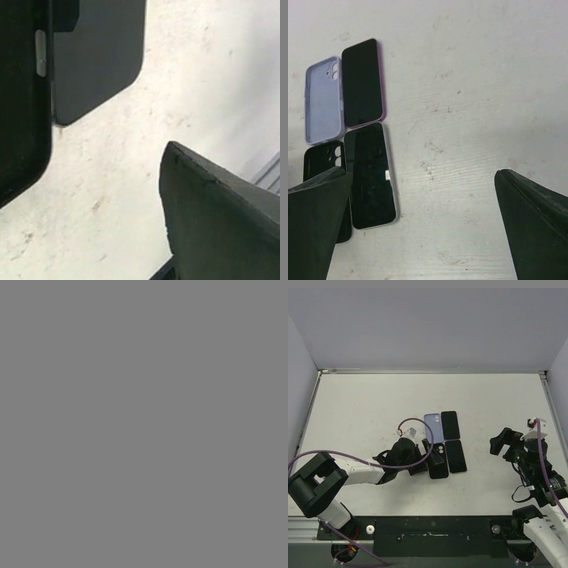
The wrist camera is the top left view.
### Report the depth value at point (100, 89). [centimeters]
24.0 centimeters.

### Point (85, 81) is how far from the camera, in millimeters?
228 millimeters.

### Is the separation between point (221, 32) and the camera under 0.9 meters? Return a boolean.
True

